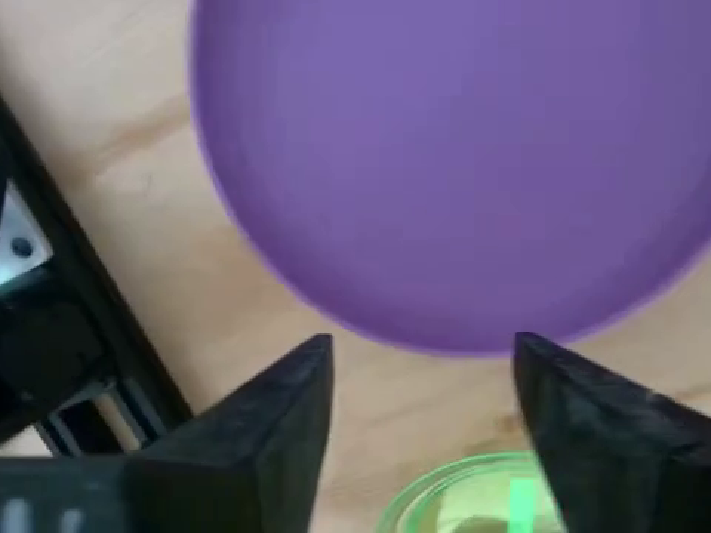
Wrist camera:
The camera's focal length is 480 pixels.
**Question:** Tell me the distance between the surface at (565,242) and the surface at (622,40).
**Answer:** 7.4 cm.

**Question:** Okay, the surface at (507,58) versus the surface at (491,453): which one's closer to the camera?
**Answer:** The surface at (507,58).

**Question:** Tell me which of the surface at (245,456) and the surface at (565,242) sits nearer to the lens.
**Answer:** The surface at (245,456).

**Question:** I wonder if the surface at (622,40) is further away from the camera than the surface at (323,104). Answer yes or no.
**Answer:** No.

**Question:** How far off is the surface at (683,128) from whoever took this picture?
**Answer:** 16.2 cm.

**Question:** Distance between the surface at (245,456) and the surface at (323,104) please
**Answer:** 16.0 cm.

